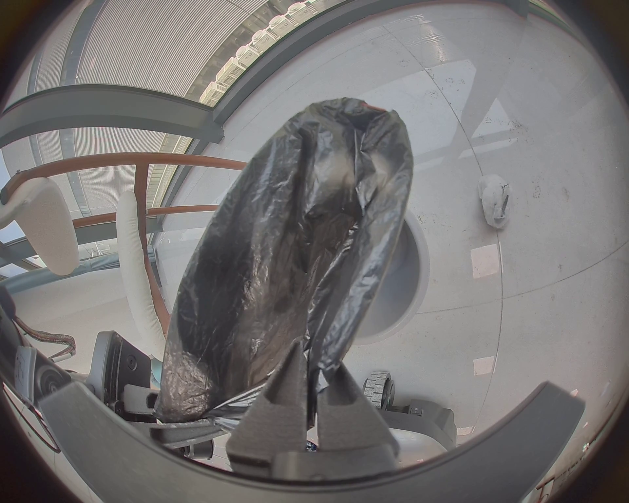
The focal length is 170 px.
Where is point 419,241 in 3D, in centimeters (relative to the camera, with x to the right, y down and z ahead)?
(10.9, -1.1, 15.7)

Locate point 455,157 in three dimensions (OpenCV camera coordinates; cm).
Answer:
(31.1, -20.7, 27.5)

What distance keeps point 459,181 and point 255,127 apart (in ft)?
2.23

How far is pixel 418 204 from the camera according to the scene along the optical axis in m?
0.34

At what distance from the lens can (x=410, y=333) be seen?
1.278ft

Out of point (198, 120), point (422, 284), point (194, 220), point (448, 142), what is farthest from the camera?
point (194, 220)

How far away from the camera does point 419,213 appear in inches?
13.52

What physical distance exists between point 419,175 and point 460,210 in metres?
0.12

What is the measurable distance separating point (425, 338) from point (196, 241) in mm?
1188

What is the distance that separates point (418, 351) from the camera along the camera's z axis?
382 millimetres

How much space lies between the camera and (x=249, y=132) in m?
0.56

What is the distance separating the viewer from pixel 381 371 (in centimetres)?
44.1

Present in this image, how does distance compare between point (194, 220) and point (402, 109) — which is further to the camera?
point (194, 220)

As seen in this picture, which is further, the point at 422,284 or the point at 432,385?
the point at 432,385

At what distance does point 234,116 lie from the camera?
594 millimetres

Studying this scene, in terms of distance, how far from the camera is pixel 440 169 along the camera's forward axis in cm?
29.9

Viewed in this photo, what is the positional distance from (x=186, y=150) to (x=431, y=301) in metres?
1.34

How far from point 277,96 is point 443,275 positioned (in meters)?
0.76

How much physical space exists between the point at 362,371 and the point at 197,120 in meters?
1.18

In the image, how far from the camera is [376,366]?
45.3 centimetres

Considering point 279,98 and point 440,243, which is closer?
point 440,243

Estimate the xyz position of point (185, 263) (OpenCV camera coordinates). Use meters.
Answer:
(-0.967, 0.083, 1.091)

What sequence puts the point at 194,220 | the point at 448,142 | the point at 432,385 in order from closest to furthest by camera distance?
the point at 448,142
the point at 432,385
the point at 194,220
